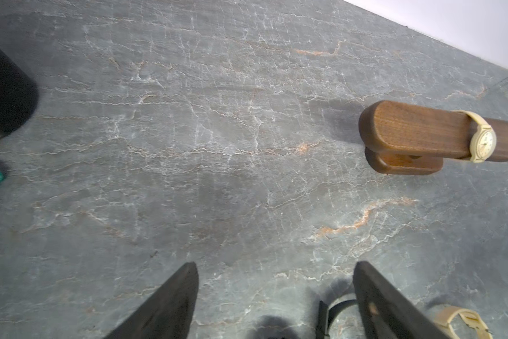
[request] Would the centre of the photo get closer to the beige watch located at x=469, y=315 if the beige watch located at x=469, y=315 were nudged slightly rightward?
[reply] no
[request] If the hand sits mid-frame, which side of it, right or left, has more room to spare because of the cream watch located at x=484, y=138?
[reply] left
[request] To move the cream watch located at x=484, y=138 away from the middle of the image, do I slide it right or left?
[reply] right
